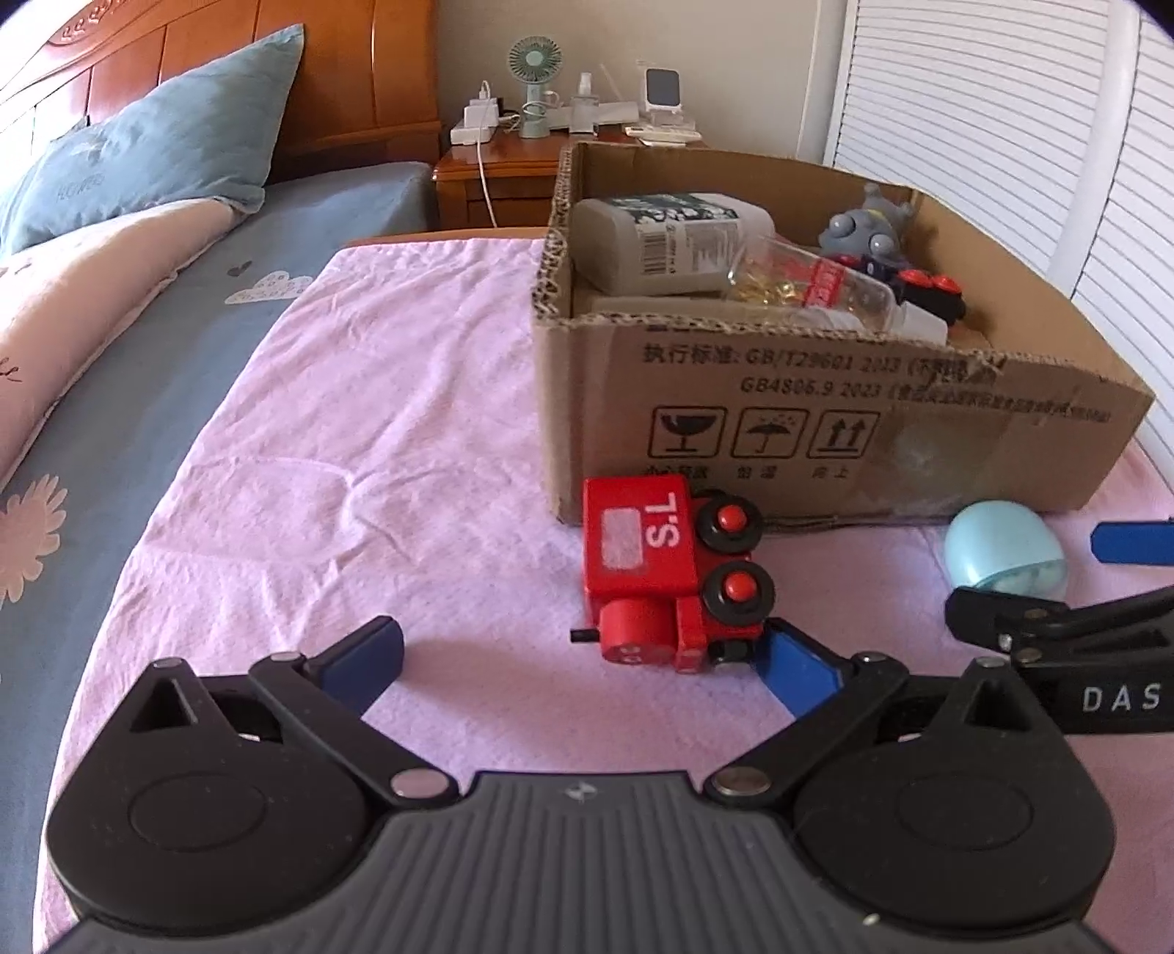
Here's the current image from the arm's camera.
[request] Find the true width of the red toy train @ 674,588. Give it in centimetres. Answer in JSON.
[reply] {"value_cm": 5}
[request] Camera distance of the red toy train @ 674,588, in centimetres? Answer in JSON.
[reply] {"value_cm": 13}
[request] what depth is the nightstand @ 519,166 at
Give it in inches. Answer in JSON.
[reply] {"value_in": 28}
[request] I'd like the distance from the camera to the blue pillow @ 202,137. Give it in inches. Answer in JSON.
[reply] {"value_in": 23}
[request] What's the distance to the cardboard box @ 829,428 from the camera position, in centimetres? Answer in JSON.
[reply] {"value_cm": 15}
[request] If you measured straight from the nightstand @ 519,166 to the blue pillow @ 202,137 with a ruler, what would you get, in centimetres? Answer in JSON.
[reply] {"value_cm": 54}
